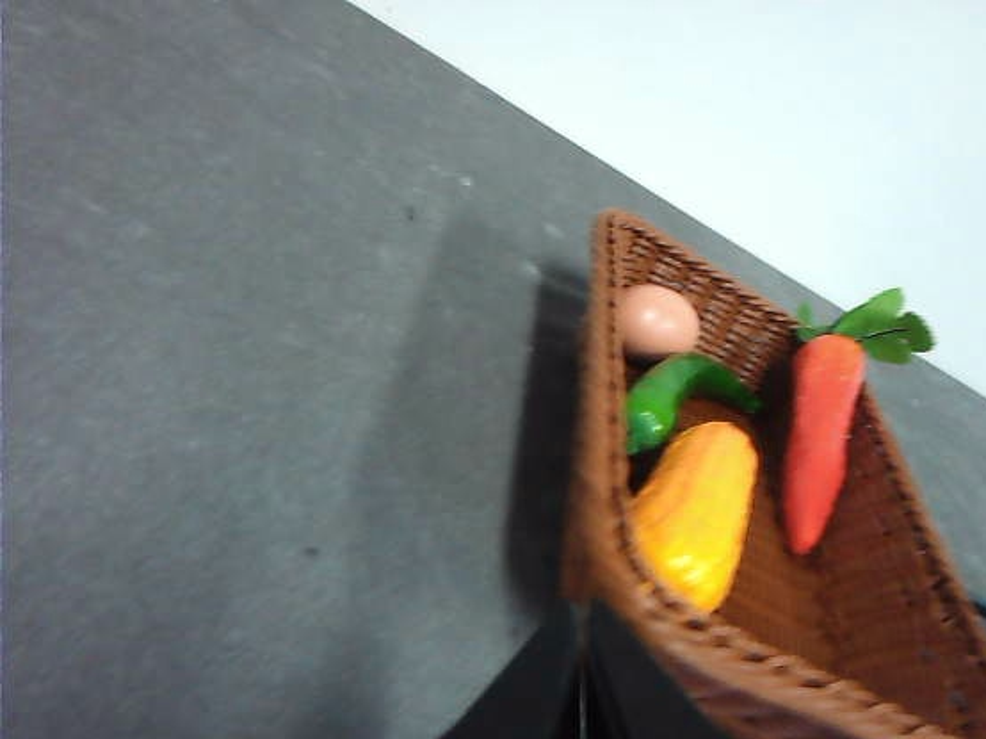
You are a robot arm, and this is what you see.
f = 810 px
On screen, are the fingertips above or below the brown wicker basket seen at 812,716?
above
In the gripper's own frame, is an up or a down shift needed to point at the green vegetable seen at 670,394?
down
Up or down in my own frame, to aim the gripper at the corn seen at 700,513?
down
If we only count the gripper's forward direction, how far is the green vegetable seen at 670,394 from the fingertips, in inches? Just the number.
10.2
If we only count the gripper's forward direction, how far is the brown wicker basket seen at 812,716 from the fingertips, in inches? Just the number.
3.8
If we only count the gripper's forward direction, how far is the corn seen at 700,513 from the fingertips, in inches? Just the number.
6.3
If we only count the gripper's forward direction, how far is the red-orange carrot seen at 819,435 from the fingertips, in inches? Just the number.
11.7
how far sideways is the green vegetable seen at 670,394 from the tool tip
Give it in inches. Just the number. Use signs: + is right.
1.6
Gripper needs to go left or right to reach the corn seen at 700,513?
right
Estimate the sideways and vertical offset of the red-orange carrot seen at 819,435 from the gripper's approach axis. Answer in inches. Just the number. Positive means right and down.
[4.9, 3.3]
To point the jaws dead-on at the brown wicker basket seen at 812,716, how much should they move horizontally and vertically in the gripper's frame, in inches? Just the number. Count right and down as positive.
[2.7, 3.9]
